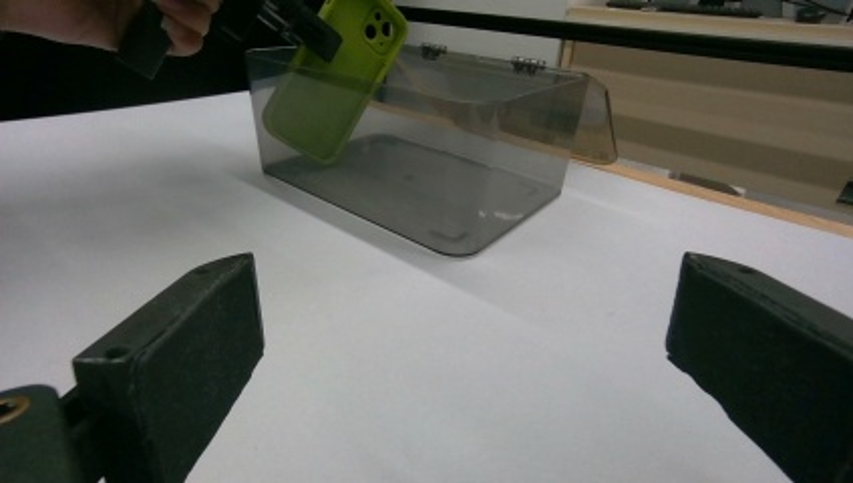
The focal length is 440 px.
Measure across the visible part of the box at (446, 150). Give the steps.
True span ≈ 34.3 cm
Edge pixels: (260, 150), (614, 150)
Apparent span = 614 − 260 = 354 px
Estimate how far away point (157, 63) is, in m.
0.30
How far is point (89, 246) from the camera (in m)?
0.27
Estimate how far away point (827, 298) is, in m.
0.26
